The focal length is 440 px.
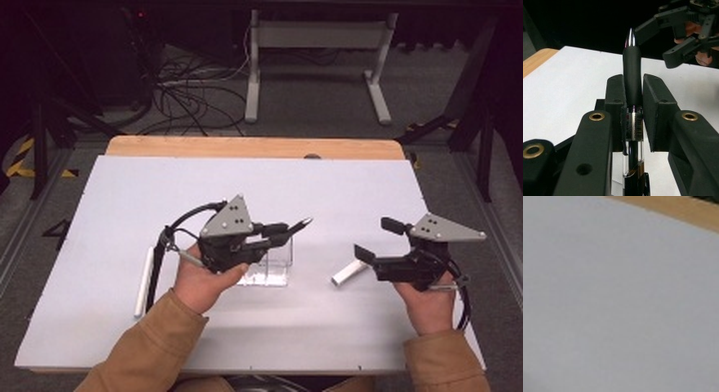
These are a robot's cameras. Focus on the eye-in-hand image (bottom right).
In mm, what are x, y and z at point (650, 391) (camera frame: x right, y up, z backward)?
(17, -60, -272)

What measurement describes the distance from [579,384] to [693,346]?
0.280ft

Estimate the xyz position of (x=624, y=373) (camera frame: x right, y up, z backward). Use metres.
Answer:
(0.001, -0.052, -0.283)

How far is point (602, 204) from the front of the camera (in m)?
0.490

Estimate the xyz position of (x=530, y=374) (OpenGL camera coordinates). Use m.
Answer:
(-0.060, -0.053, -0.277)

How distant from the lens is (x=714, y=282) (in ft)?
1.221

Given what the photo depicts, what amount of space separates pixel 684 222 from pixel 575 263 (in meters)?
0.132

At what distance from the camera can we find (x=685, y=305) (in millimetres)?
347

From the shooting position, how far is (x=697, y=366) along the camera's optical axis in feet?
0.957

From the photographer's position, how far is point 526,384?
27.0cm

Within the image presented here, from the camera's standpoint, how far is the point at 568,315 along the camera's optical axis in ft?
1.082

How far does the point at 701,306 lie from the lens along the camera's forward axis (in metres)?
0.344

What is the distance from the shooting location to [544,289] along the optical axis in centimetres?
35.6

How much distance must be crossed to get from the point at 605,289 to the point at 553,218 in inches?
5.47

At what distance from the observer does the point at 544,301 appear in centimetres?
34.3

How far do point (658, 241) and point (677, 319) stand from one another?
0.119 metres

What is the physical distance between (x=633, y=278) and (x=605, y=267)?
0.029 meters
